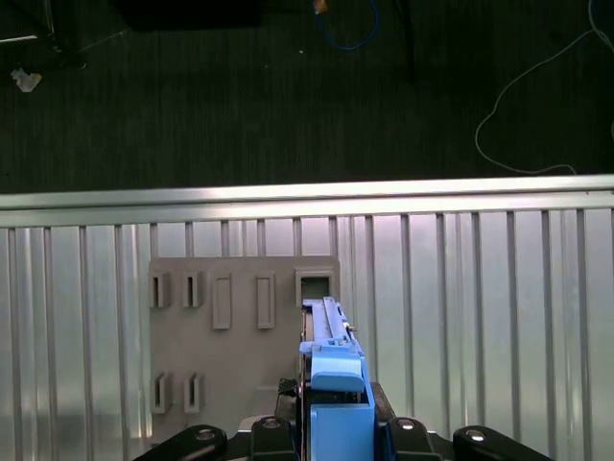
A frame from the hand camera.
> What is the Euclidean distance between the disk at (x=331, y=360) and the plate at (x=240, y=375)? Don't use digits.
thirty-one centimetres
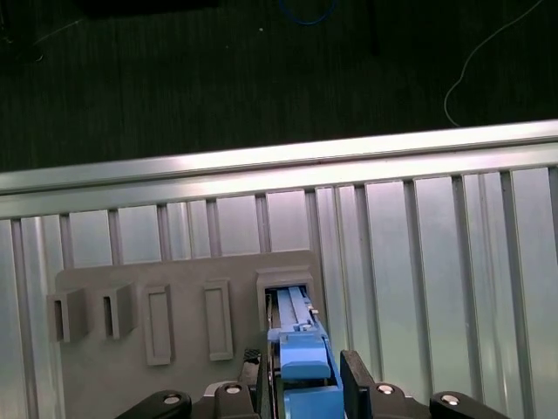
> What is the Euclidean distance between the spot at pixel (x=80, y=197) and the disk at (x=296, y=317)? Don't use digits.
twenty-one centimetres
